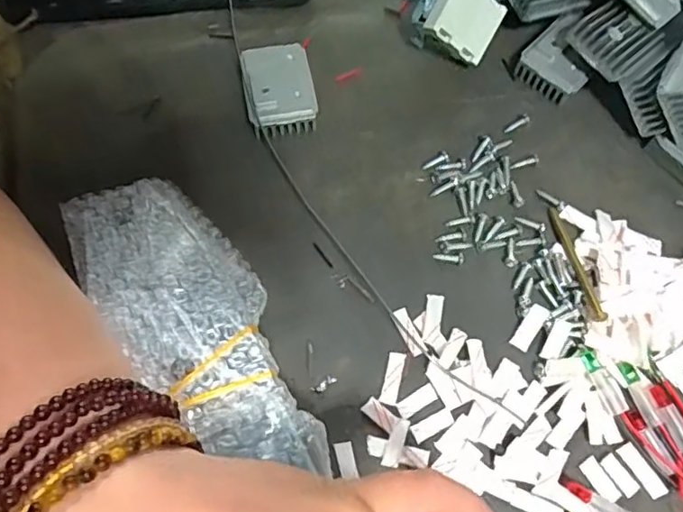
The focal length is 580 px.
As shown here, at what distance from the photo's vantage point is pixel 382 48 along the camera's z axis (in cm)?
30.5

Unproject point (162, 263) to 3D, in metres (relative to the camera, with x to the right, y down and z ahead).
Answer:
(-0.073, 0.003, 0.235)

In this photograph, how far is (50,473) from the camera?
5.60 inches

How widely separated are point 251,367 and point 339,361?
0.138 ft

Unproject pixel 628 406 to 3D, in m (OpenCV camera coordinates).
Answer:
(0.117, 0.062, 0.239)

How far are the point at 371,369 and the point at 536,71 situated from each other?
0.557ft

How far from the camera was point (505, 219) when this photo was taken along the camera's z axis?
0.884 feet

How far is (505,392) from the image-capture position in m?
0.240

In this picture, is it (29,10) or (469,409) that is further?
(29,10)

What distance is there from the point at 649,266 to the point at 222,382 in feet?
0.629

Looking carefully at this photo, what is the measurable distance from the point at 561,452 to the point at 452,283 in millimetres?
81

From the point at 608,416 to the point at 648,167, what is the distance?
12.7 centimetres

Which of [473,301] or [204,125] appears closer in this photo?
[473,301]

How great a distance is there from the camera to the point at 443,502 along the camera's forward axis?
15.9 centimetres

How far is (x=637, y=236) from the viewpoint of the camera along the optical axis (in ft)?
0.876

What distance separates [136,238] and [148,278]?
0.066ft

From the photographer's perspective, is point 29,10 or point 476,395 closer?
point 476,395

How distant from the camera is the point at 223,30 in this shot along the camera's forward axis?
300mm

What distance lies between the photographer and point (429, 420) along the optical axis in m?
0.235

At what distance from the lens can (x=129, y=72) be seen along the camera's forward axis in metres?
0.299

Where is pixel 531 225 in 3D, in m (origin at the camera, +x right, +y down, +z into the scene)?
(0.087, -0.014, 0.269)
